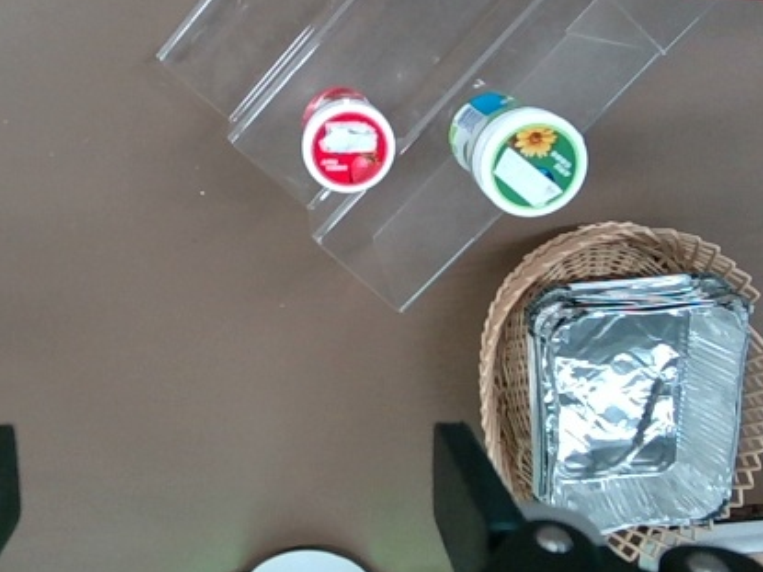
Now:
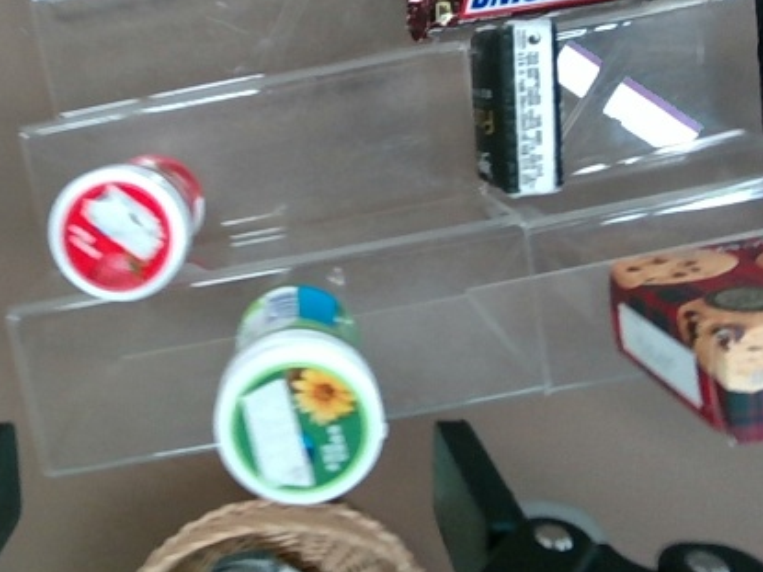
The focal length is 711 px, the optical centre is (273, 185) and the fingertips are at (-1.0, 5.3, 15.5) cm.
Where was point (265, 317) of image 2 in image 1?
[466, 130]
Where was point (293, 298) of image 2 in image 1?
[471, 110]
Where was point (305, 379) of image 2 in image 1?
[520, 139]
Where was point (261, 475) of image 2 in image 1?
[532, 204]
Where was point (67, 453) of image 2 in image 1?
[400, 293]
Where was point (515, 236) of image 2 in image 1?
out of view
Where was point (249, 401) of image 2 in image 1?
[498, 171]
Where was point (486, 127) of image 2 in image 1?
out of view
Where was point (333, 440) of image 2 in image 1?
[557, 159]
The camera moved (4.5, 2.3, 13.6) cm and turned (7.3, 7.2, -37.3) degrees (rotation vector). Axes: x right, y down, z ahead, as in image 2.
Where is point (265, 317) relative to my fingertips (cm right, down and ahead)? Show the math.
In image 1: (466, 130)
Lens distortion: small
Corrected for the turn = (466, 130) rotated by (-7.3, -7.2, 37.3) degrees = (346, 313)
Disparity in x = 346 - 265 = 81 px
Pixels from centre = 346 - 273 = 73 px
Depth = (focal length * move right - pixels from centre * move ahead) / disparity = (711 * 4.5 - 73 * 13.6) / 81 = (3199.5 - 992.8) / 81 = 2206.7 / 81 = 27.2 cm
Right of the camera = (x - centre x) * depth / focal length = (265 - 273) * 27.2 / 711 = -0.3 cm
Down from the camera = (y - centre y) * depth / focal length = (317 - 185) * 27.2 / 711 = 5.0 cm
Offset = (right, down, depth) - fingertips = (-0.3, 5.0, 27.2) - (-1.0, 5.3, 15.5) = (0.7, -0.3, 11.7) cm
Is that point where the fingertips would close? no
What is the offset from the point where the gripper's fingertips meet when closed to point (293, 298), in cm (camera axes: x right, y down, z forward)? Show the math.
In image 1: (471, 110)
Lens distortion: small
Corrected for the turn = (471, 110) rotated by (-7.3, -7.2, 37.3) degrees = (361, 300)
Disparity in x = 361 - 293 = 68 px
Pixels from centre = 361 - 273 = 88 px
Depth = (focal length * move right - pixels from centre * move ahead) / disparity = (711 * 4.5 - 88 * 13.6) / 68 = (3199.5 - 1196.8) / 68 = 2002.7 / 68 = 29.5 cm
Right of the camera = (x - centre x) * depth / focal length = (293 - 273) * 29.5 / 711 = 0.8 cm
Down from the camera = (y - centre y) * depth / focal length = (298 - 185) * 29.5 / 711 = 4.7 cm
Offset = (right, down, depth) - fingertips = (0.8, 4.7, 29.5) - (-1.0, 5.3, 15.5) = (1.8, -0.6, 14.0) cm
Is that point where the fingertips would close? no
